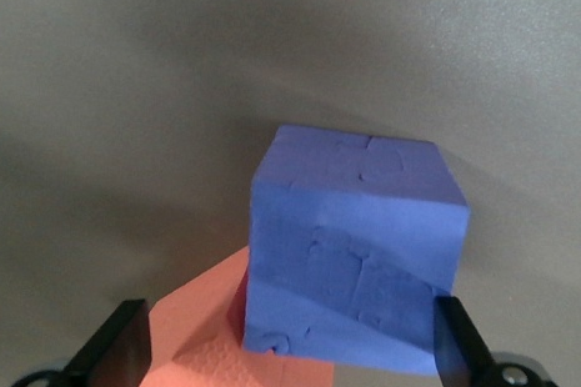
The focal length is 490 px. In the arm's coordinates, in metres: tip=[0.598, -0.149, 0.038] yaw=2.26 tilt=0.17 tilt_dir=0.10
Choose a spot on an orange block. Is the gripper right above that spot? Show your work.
Orange block: at (224, 370)
Going straight down, the gripper lands at: (293, 303)
Error right in the image ≈ -0.019 m
Error up in the image ≈ -0.010 m
Image right, in the arm's axes = (cos(yaw), sin(yaw)) = (cos(2.26), sin(2.26)) = (-0.636, 0.772)
Image up, in the arm's axes = (-sin(yaw), cos(yaw)) = (-0.772, -0.636)
Move = error right × image right + error up × image up = -0.019 × (-0.636, 0.772) + (-0.010) × (-0.772, -0.636) = (0.020, -0.008) m
New position = tip + move = (0.598, -0.149) + (0.020, -0.008) = (0.618, -0.157) m
Length of the move = √(0.020² + (-0.008)²) = 0.022 m
Lined up (within 0.02 m)? 0.022 ≥ 0.02, so no
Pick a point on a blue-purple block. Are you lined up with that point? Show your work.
Blue-purple block: at (347, 240)
Going straight down, the gripper lands at: (293, 303)
Error right in the image ≈ 0.019 m
Error up in the image ≈ 0.035 m
Image right, in the arm's axes = (cos(yaw), sin(yaw)) = (cos(2.26), sin(2.26)) = (-0.636, 0.772)
Image up, in the arm's axes = (-sin(yaw), cos(yaw)) = (-0.772, -0.636)
Move = error right × image right + error up × image up = 0.019 × (-0.636, 0.772) + 0.035 × (-0.772, -0.636) = (-0.039, -0.008) m
New position = tip + move = (0.598, -0.149) + (-0.039, -0.008) = (0.559, -0.157) m
Length of the move = √((-0.039)² + (-0.008)²) = 0.040 m
Lined up (within 0.02 m)? 0.040 ≥ 0.02, so no
